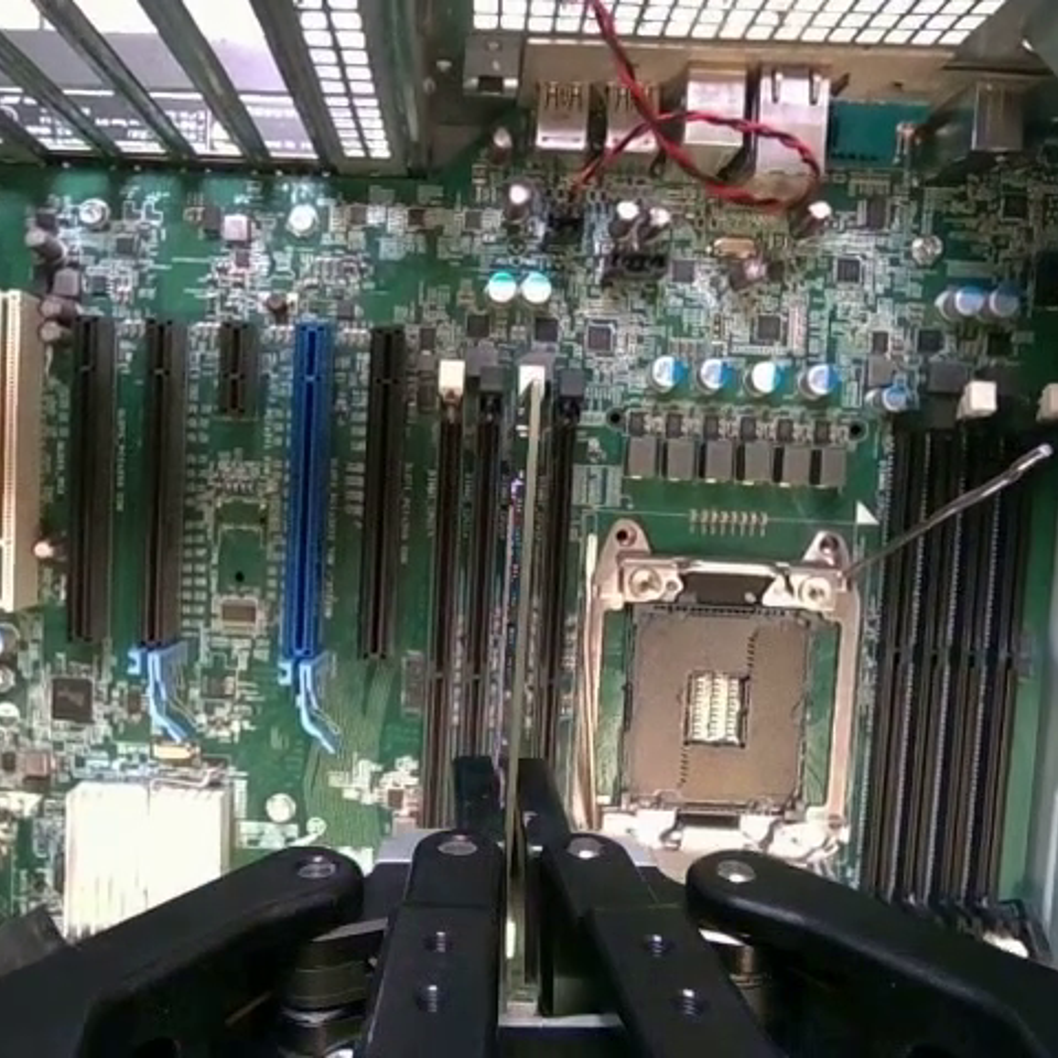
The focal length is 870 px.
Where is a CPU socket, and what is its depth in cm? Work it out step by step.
Location: (715, 686)
Opposite edges: (585, 681), (853, 699)
Size in pixels = √((853 − 585)² + (699 − 681)²) = 269 px
Actual size ≈ 7.5 cm
Depth = focal length × actual size ÷ size in pixels = 870 × 7.5 ÷ 269 = 24.3 cm
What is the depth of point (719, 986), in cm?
7.8
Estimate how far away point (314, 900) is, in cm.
9.7
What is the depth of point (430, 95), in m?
0.217
